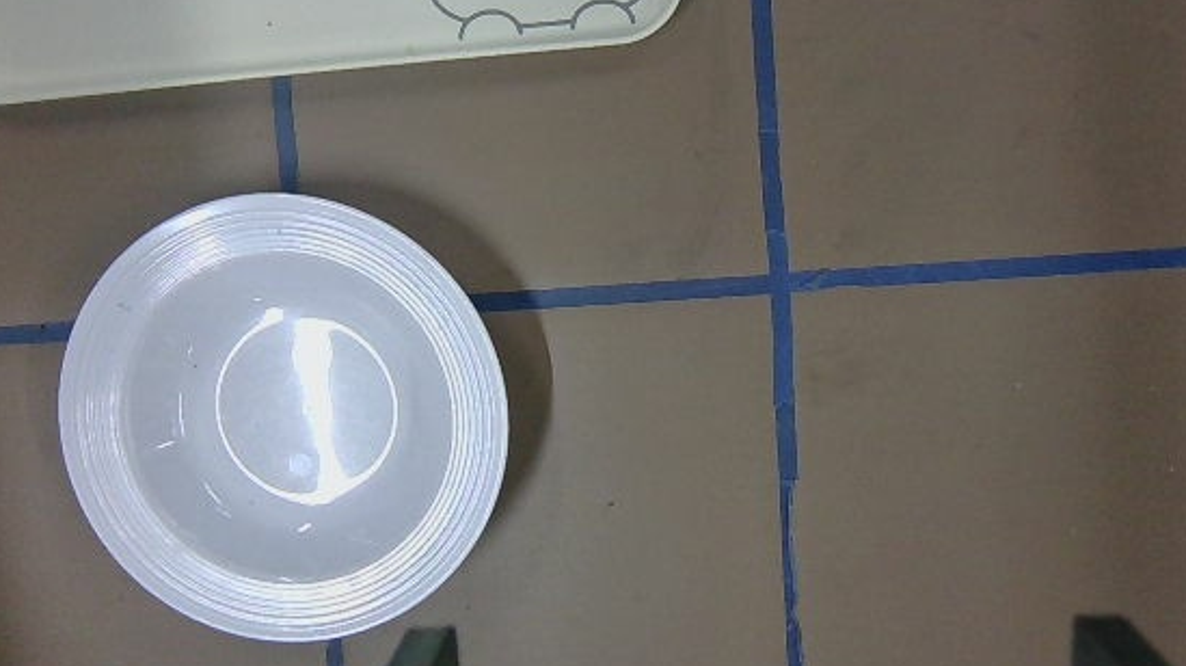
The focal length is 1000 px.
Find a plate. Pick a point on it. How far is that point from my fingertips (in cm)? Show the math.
Where the fingertips would meet: at (758, 643), depth: about 16.0 cm
Plate: at (284, 405), depth: about 51.8 cm
Ahead = object depth - fingertip depth = 51.8 - 16.0 = 35.8 cm
Right of the fingertips: about -21.9 cm
Down from the fingertips: about 0.6 cm
Total distance = sqrt(ahead^2 + right^2 + down^2) = sqrt(35.8^2 + (-21.9)^2 + 0.6^2) = 42.0 cm
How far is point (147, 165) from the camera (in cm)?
51.4
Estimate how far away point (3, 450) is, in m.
0.536
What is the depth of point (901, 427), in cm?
51.7
